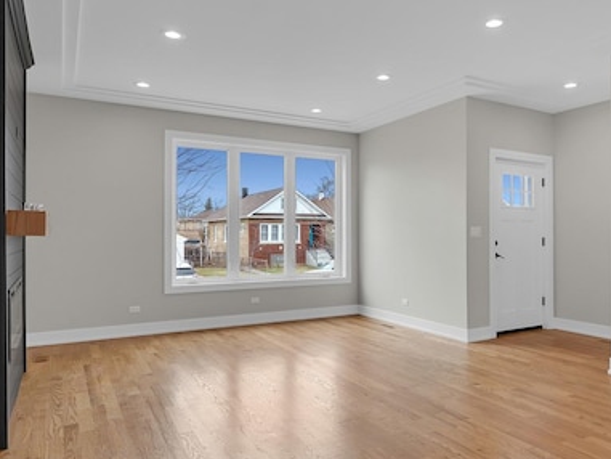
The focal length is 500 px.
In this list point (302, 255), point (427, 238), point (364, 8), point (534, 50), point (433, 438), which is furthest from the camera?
point (302, 255)

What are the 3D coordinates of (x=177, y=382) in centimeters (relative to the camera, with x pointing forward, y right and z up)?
(415, -102, -124)

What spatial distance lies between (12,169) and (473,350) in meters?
4.27

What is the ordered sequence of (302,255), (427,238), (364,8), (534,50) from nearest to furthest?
1. (364,8)
2. (534,50)
3. (427,238)
4. (302,255)

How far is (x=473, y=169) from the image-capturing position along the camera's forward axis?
539 cm

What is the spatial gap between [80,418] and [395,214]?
14.3 ft

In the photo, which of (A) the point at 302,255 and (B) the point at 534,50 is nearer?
(B) the point at 534,50

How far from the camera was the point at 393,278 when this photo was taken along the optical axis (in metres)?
6.56

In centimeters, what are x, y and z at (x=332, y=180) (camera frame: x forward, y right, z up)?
(739, 43, 72)

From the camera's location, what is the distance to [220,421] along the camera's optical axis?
327 cm

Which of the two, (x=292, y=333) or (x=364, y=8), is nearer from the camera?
(x=364, y=8)

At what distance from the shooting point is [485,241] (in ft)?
18.0

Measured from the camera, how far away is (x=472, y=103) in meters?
5.41

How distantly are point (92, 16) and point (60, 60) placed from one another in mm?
1080

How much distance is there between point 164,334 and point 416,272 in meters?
3.14

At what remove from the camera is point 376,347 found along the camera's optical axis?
5.19 m

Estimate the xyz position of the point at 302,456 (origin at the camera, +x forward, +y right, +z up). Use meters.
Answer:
(2.70, -0.01, -1.23)

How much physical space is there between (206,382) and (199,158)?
3.34m

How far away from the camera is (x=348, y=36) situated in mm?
3980

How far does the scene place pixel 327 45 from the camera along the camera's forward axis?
419 cm

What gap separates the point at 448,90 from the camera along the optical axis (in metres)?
5.29

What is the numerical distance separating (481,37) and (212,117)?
3696 millimetres
